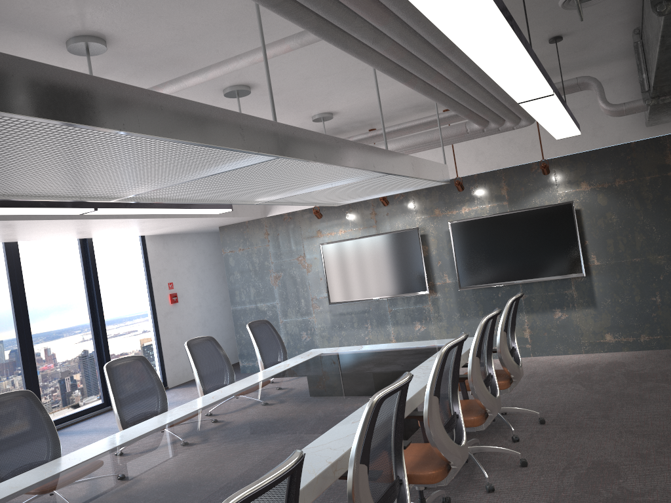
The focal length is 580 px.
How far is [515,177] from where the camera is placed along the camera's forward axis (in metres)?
7.68

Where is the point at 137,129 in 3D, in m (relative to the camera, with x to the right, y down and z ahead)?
(-0.77, -0.47, 2.25)

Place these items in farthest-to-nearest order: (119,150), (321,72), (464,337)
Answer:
1. (321,72)
2. (464,337)
3. (119,150)

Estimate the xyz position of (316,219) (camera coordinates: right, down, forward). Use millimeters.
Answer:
(-292, -496, 9076)

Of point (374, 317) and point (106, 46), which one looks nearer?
point (106, 46)

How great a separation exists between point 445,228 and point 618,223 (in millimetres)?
2189

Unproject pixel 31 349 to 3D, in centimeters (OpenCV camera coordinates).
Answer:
(-400, 129, 765)

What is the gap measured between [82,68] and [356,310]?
557 centimetres

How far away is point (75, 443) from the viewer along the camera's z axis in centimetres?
690

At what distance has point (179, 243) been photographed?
33.7 ft

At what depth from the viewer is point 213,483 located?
2.72 meters

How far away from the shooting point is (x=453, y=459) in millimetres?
3210

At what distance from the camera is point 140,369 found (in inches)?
188

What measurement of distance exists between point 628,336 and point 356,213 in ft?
13.1

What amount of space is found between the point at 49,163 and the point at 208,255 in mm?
8439

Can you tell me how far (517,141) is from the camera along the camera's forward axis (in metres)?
7.64

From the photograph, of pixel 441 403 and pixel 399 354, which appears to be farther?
pixel 399 354

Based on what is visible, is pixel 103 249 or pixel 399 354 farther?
pixel 103 249

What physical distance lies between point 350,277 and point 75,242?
4.07 meters

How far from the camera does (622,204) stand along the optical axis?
712 centimetres

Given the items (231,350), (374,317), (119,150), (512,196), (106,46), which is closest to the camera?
(119,150)

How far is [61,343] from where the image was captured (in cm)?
806

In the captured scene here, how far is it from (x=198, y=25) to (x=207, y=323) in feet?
24.6
